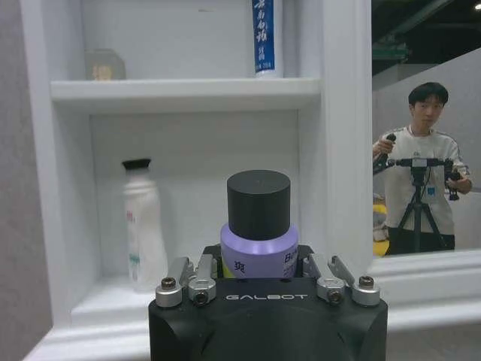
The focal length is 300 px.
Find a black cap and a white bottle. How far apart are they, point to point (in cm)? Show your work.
Black cap: at (134, 165), depth ≈ 31.1 cm
White bottle: at (147, 256), depth ≈ 32.0 cm
Difference across the image ≈ 9.9 cm
Depth difference = 32.0 - 31.1 = 0.9 cm
Straight-line distance = sqrt(difference across the image^2 + depth difference^2) = sqrt(9.9^2 + 0.9^2) = 9.9 cm
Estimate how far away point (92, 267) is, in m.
0.345
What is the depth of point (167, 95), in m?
0.282
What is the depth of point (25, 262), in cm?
37.5
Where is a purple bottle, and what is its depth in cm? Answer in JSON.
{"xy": [259, 236], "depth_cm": 16.0}
